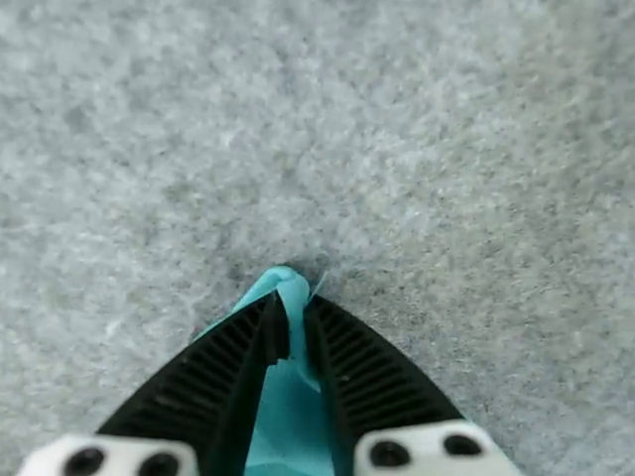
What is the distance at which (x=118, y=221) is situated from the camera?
0.111m

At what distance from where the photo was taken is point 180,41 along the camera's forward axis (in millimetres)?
96

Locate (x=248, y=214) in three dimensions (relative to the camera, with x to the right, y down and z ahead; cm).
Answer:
(-1.5, -0.5, 11.2)

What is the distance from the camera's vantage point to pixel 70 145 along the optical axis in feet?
0.339

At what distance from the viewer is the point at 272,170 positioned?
108 mm

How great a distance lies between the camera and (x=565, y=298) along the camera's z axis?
0.127 metres

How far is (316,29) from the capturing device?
0.315 feet

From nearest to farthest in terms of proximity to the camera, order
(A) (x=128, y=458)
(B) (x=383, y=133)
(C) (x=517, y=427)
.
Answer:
(A) (x=128, y=458)
(B) (x=383, y=133)
(C) (x=517, y=427)

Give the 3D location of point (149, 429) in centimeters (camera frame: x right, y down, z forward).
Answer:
(-2.8, 3.5, 8.1)

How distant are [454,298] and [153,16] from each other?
0.332 ft

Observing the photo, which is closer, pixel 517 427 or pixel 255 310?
pixel 255 310

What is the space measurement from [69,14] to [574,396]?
16.9 cm

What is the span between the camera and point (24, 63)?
9.6 centimetres

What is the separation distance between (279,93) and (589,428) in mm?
142

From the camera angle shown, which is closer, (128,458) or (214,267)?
(128,458)

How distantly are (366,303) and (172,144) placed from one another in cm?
6.5

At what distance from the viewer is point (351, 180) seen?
0.110m

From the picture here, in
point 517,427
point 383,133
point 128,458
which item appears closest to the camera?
point 128,458

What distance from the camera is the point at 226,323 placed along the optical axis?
109mm

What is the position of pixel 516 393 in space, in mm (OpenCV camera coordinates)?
(64, 49, 140)

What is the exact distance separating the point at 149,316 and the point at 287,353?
0.039 meters

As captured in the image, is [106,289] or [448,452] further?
[106,289]

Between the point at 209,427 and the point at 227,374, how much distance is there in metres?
0.015
